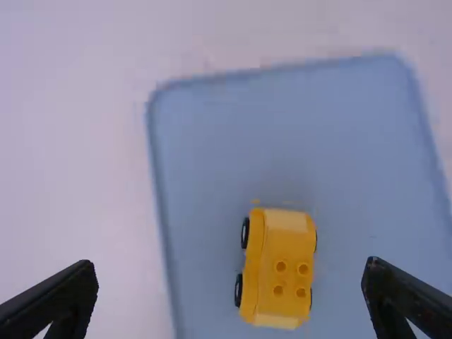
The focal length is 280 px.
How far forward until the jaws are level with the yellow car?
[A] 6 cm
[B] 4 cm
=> A
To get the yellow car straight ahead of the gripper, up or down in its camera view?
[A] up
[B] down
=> B
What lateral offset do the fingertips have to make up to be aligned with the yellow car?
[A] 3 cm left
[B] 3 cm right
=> B
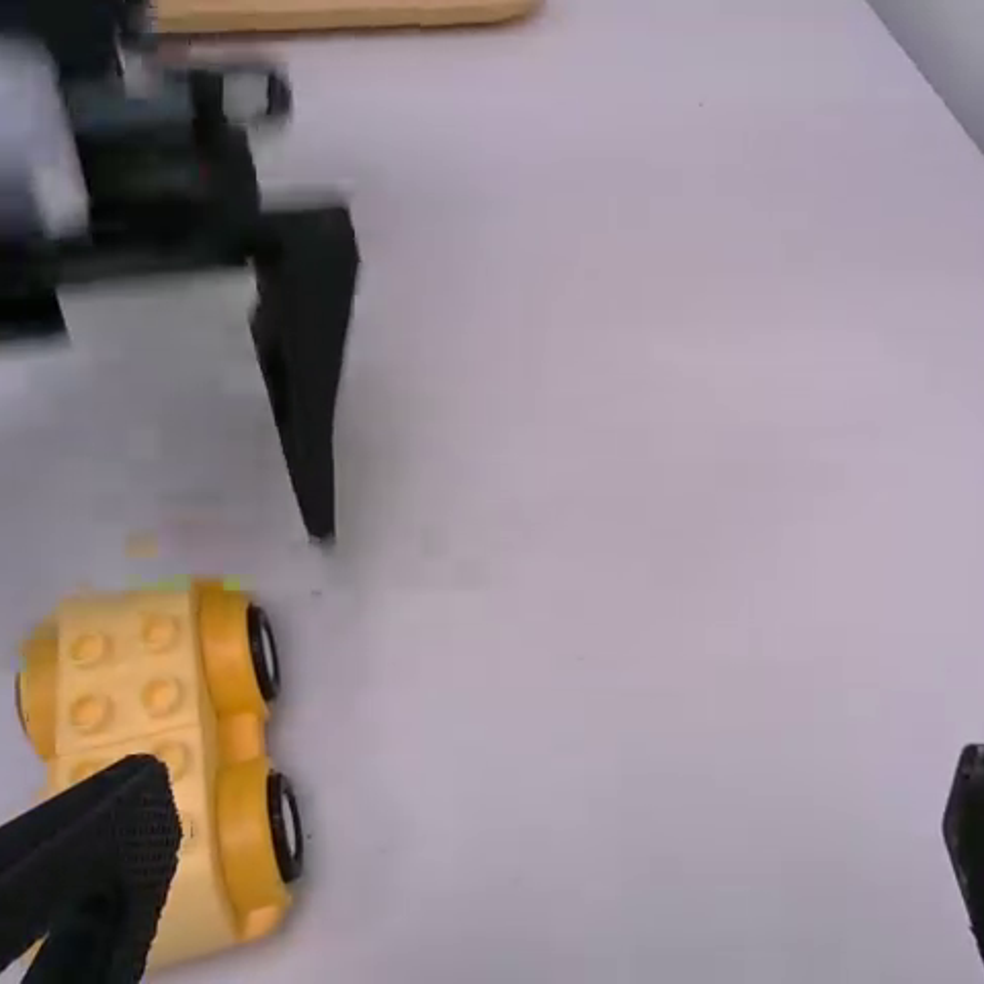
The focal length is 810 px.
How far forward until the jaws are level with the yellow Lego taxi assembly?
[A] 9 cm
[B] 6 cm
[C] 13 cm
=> A
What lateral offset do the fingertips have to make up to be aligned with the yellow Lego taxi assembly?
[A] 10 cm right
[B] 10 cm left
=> B
